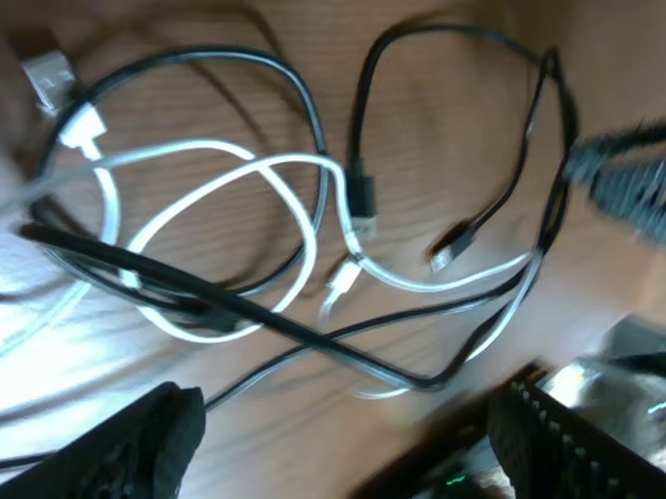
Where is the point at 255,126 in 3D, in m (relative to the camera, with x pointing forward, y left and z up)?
(0.194, 0.033, 0.052)

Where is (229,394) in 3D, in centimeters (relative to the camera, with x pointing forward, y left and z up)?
(23.6, 5.4, -7.6)

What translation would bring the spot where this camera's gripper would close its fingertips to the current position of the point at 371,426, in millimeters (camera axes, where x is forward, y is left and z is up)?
(240, -26, -98)

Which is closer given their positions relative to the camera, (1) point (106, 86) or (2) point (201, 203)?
(1) point (106, 86)

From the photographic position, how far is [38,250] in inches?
6.24

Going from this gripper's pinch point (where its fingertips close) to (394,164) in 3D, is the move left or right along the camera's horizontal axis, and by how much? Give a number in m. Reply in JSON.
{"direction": "right", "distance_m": 0.033}

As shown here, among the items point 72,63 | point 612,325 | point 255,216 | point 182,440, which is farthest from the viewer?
point 612,325

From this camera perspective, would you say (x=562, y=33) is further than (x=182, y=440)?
Yes

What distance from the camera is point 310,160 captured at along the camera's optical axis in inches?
8.25

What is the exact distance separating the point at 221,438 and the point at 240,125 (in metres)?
0.17

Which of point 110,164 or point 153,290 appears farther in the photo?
point 153,290

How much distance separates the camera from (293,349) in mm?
255

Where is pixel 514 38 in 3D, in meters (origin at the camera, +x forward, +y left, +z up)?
(0.284, -0.117, 0.136)

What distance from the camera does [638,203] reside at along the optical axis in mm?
170

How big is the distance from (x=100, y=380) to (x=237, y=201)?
0.09 m

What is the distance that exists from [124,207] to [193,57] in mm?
61

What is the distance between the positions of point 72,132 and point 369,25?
13.8 centimetres

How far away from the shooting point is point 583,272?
518 mm

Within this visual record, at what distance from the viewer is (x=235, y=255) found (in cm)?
21.0

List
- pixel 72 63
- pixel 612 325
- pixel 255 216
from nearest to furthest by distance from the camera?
pixel 72 63, pixel 255 216, pixel 612 325

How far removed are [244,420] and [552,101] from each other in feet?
1.04

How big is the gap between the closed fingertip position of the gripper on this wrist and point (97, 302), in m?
0.12

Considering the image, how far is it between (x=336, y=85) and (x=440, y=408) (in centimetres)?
30.4

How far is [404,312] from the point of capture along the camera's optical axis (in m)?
0.31

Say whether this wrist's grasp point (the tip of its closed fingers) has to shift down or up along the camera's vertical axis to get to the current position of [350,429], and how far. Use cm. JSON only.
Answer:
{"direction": "down", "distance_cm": 9.3}

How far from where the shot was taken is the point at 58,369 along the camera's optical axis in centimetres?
17.7

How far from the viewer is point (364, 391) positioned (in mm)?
314
